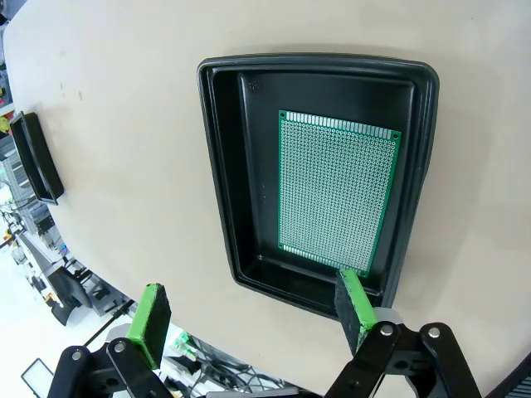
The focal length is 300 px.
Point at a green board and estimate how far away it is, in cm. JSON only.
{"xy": [336, 163], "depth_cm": 19.1}
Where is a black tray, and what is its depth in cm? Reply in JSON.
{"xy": [36, 157], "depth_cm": 40.6}
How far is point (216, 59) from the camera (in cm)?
16.0
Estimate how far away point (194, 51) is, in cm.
20.0
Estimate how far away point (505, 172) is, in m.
0.135
